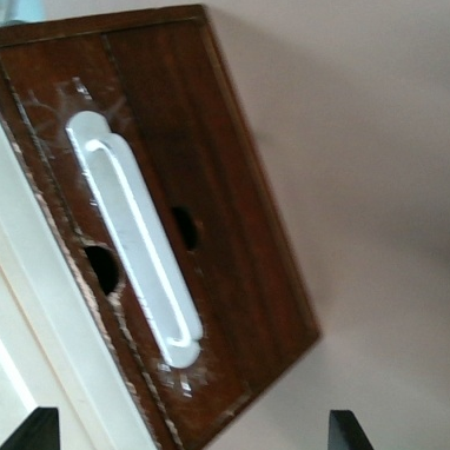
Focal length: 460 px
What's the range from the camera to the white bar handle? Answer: 34.2 cm.
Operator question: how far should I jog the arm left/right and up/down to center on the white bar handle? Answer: Left by 5.3 cm, then up by 2.6 cm.
